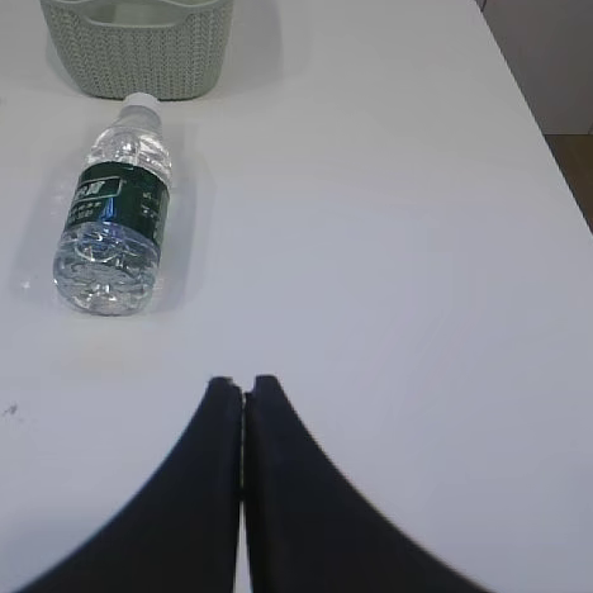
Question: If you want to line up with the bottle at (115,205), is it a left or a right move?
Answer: Left

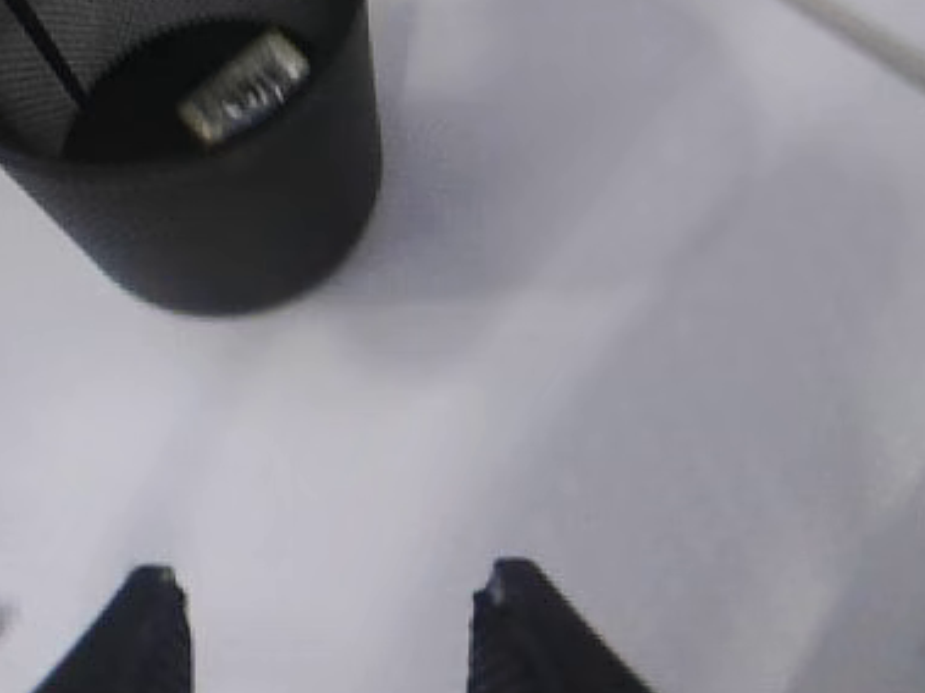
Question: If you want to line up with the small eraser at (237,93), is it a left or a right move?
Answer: Left

